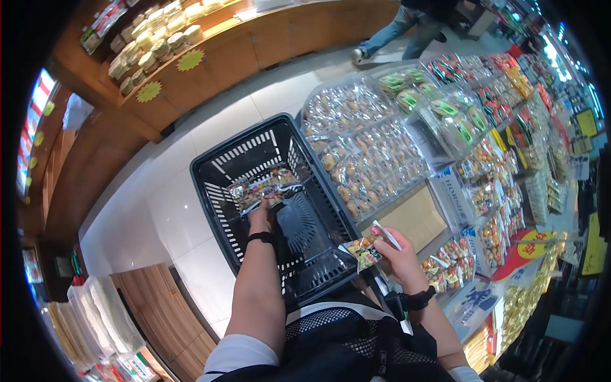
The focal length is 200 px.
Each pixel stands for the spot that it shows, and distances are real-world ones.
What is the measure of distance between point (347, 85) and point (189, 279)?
1.51 metres

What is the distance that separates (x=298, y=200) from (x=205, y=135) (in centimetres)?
102.1

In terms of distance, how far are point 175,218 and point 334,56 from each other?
72.84 inches

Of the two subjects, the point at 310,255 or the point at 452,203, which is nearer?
the point at 452,203

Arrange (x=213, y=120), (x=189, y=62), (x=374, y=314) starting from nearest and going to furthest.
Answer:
(x=374, y=314)
(x=189, y=62)
(x=213, y=120)

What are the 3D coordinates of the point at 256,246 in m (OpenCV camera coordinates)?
(-0.133, 0.123, 0.420)

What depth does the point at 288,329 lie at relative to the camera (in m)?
0.35

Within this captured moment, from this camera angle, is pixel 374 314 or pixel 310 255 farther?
pixel 310 255

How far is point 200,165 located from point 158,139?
3.961ft

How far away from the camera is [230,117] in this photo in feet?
4.18

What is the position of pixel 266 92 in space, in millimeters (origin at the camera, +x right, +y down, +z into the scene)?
(-368, -762, 1326)

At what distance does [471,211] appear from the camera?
0.42 meters

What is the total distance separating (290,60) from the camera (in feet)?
4.46

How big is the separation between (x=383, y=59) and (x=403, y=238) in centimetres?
179.1

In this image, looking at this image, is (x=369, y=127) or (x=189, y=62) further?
(x=189, y=62)

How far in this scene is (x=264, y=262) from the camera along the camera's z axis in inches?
15.20

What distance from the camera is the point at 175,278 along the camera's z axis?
103.9 cm

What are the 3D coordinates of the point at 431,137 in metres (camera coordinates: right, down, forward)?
(0.365, -0.173, 0.521)

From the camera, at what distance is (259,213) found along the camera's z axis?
1.744ft

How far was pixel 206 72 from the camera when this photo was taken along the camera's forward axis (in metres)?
0.97

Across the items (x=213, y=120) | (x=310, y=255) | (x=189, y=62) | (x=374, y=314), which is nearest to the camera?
(x=374, y=314)

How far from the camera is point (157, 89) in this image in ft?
2.54

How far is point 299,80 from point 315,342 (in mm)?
1572
